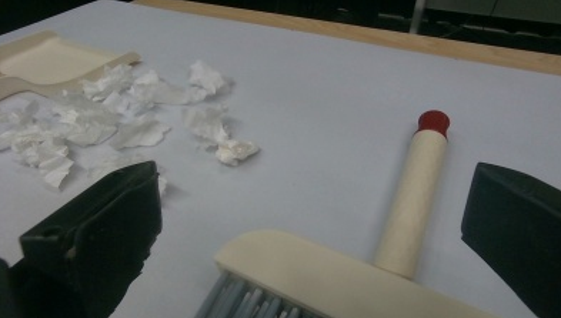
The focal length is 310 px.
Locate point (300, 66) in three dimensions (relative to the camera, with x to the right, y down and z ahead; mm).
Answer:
(22, -100, 335)

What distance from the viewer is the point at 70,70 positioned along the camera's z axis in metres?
0.352

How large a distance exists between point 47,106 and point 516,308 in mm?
398

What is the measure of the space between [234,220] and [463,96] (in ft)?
0.762

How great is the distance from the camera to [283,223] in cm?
19.2

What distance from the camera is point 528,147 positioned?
0.229 m

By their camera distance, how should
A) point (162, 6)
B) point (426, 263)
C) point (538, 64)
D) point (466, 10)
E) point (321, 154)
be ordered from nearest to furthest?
point (426, 263), point (321, 154), point (538, 64), point (162, 6), point (466, 10)

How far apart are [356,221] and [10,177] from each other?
256mm

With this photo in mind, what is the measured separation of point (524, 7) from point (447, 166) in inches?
58.81

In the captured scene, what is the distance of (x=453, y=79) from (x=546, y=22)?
4.601 feet

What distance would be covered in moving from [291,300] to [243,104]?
0.629 ft

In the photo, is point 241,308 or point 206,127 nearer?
point 241,308

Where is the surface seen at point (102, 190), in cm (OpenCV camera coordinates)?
(-4.0, 0.7, 6.9)

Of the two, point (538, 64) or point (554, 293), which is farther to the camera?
point (538, 64)

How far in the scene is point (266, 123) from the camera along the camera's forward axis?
0.265 metres

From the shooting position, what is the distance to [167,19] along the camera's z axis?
1.516 feet

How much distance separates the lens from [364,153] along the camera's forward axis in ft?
0.765

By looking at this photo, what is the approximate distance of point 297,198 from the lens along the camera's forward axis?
0.674 ft

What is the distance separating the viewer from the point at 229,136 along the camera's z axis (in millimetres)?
253

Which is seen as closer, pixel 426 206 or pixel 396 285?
pixel 396 285

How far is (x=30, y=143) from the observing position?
0.262 meters

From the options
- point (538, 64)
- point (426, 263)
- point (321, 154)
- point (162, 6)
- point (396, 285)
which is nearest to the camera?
point (396, 285)

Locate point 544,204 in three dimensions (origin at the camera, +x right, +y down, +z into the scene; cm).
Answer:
(5.6, 1.0, 6.6)
